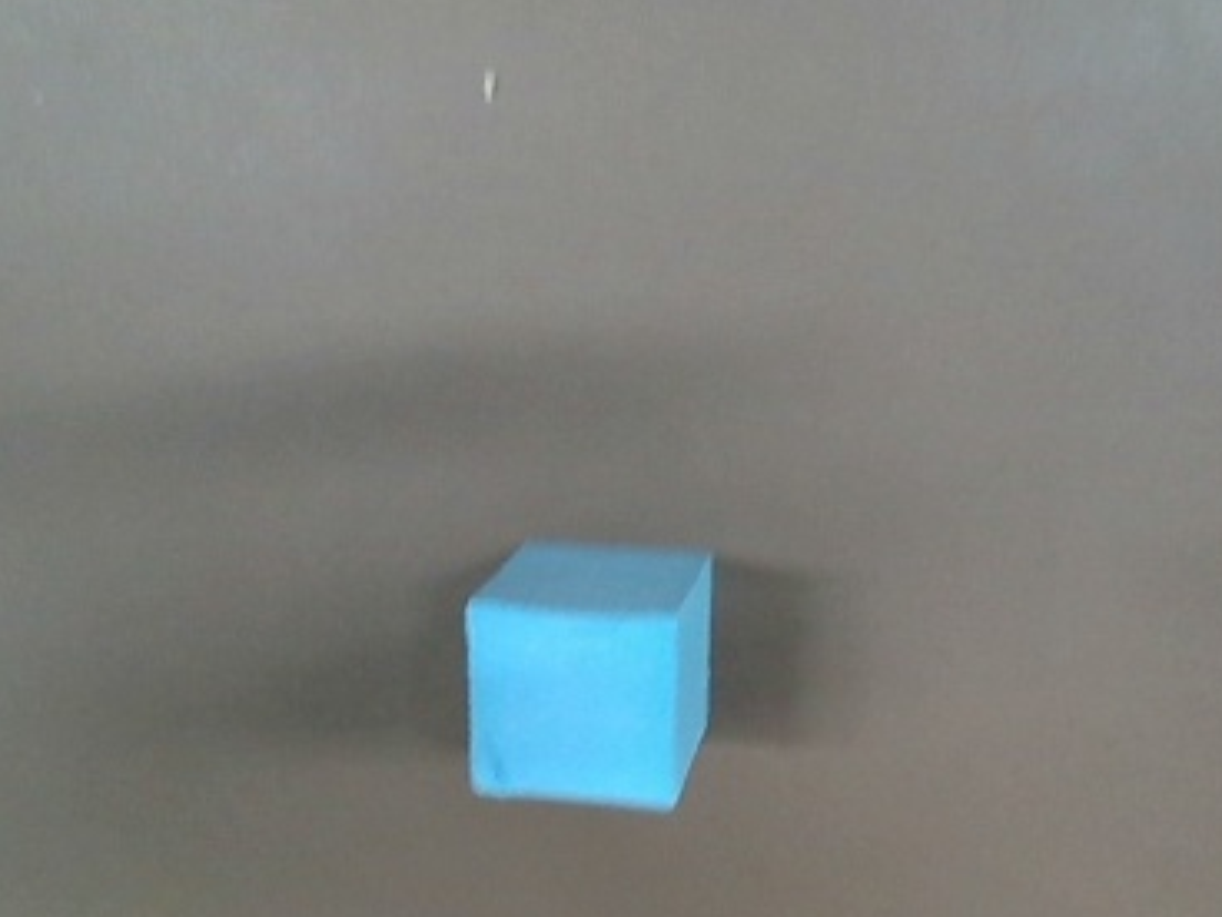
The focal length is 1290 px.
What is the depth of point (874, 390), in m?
0.381
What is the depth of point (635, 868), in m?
0.437
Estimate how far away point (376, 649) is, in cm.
42.8
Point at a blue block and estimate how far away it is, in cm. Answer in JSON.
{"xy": [592, 636], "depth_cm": 35.2}
